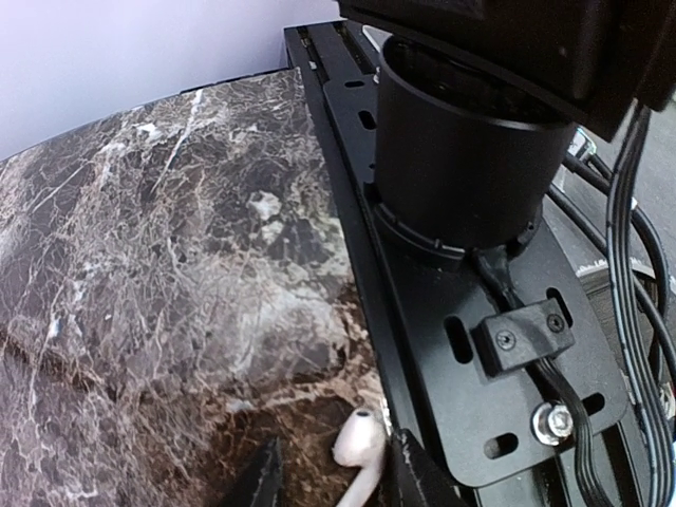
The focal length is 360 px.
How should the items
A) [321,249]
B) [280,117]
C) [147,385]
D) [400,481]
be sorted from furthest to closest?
[280,117] → [321,249] → [147,385] → [400,481]

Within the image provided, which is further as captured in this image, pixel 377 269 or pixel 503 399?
pixel 377 269

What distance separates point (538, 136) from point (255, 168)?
0.124m

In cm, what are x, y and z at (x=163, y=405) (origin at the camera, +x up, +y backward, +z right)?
(-5.0, -10.6, -5.6)

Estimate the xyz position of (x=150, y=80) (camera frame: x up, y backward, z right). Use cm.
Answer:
(15.2, -26.5, -15.6)

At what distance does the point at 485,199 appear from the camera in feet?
0.293

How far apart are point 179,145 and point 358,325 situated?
137mm

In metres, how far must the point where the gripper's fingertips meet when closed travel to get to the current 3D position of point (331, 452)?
0.006

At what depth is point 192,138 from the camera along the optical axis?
18.1cm

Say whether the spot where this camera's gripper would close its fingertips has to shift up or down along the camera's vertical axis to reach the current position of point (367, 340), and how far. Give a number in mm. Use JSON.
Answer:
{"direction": "up", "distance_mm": 26}

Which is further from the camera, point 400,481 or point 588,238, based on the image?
point 588,238

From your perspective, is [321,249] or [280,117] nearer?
[321,249]

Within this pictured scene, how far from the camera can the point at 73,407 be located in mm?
104

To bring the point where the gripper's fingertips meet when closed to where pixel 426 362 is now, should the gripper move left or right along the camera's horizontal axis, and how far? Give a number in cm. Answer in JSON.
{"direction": "right", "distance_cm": 2.6}

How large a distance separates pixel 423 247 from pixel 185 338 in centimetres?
8.7

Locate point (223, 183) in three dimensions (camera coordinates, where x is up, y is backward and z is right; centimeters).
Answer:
(3.3, -16.0, -4.8)

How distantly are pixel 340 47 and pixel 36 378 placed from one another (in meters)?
0.264

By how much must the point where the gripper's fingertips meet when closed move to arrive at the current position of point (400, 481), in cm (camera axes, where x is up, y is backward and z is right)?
(-0.2, 1.6, 1.5)

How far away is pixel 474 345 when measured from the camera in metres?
0.101

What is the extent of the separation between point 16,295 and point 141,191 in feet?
0.282

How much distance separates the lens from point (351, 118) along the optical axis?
165 millimetres

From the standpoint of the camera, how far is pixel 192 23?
236mm

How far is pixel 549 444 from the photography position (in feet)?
0.266

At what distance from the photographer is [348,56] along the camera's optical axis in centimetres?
21.7

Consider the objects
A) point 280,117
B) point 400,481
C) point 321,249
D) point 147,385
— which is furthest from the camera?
point 280,117

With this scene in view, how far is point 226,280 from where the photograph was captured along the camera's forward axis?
13.1 cm

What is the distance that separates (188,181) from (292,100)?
0.250 ft
